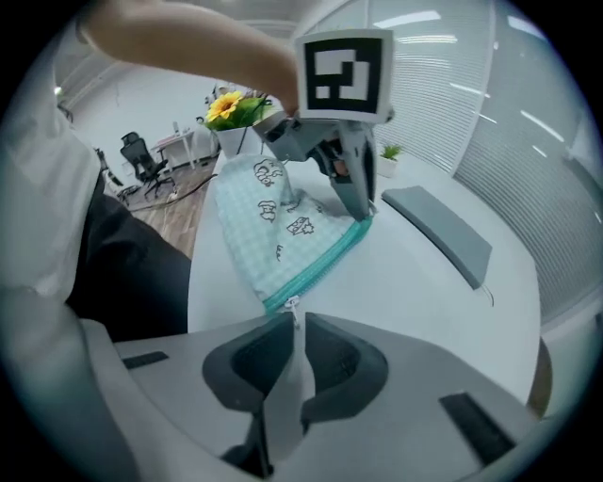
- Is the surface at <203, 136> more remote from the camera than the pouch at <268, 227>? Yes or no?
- Yes
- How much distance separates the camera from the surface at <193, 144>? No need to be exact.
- 1.90 metres
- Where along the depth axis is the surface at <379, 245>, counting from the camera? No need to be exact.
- 0.17 metres
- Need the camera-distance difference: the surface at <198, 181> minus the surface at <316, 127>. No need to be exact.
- 1.67 metres
